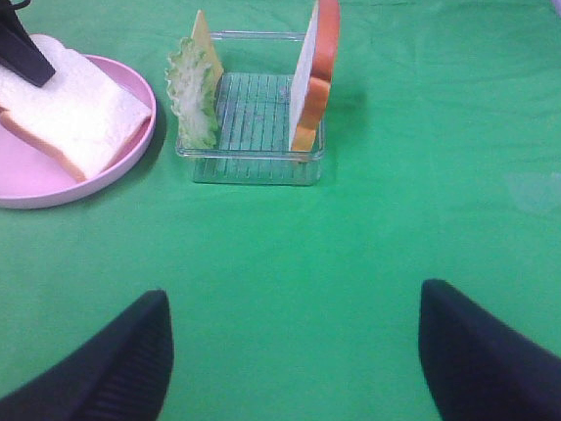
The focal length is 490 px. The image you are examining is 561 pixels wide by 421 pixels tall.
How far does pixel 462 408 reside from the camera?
0.098 metres

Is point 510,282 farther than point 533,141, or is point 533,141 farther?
point 533,141

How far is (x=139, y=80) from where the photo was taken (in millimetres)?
513

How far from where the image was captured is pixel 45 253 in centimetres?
41.9

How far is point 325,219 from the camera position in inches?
17.26

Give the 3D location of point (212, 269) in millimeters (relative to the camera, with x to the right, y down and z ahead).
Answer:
(-56, 49, 408)

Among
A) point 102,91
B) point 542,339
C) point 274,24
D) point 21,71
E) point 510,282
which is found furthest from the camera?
point 274,24

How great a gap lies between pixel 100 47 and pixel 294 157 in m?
0.325

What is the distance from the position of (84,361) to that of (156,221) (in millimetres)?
361

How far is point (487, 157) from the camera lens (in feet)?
1.594

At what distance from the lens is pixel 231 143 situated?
497mm

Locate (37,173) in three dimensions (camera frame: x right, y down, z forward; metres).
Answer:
(-0.227, -0.035, 0.465)

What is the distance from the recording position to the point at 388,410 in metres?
0.339

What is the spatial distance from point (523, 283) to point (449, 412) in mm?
335

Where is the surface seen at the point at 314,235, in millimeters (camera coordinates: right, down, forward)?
(30, 22, 428)

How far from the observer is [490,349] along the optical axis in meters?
0.086

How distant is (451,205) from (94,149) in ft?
1.107

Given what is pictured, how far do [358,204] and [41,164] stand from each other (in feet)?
0.989

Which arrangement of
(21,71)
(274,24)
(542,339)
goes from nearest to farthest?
(542,339), (21,71), (274,24)

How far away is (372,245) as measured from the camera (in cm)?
42.1

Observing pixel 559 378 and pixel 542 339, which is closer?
pixel 559 378

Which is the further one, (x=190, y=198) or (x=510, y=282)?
(x=190, y=198)

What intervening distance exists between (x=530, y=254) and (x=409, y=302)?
0.388 feet
